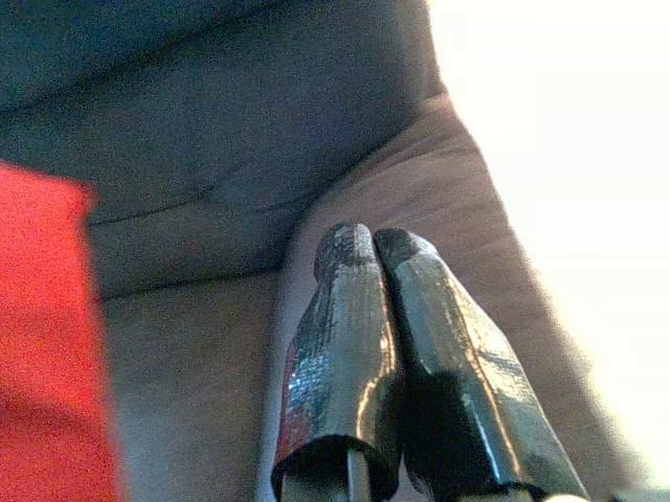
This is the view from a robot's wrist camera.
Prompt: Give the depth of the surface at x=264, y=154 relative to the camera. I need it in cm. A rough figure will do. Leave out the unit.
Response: 47

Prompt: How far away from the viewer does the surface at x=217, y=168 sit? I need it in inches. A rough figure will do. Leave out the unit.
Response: 20

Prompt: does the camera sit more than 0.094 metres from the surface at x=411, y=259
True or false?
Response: false

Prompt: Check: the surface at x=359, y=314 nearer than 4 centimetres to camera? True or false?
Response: false

